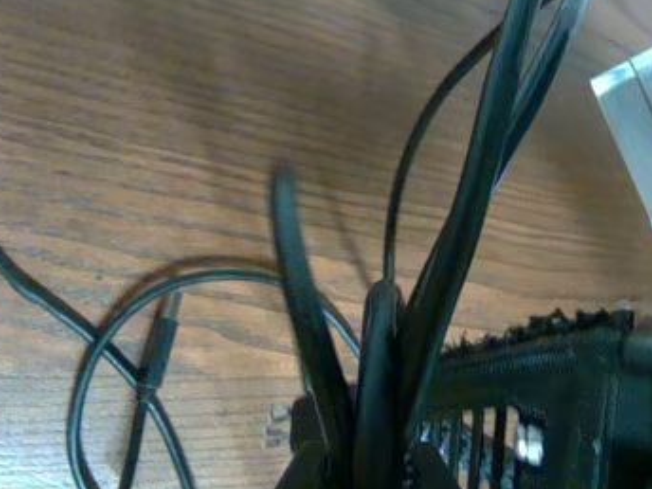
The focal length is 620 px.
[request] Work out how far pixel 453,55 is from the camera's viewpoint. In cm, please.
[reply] 34.1 cm.
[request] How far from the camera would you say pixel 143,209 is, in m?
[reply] 0.261 m.
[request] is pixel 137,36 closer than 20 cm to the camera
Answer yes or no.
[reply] No.
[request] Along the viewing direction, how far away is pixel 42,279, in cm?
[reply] 24.3 cm.
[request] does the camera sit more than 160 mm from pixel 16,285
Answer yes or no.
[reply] Yes.
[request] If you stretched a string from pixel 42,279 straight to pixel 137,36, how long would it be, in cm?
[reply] 10.6 cm.
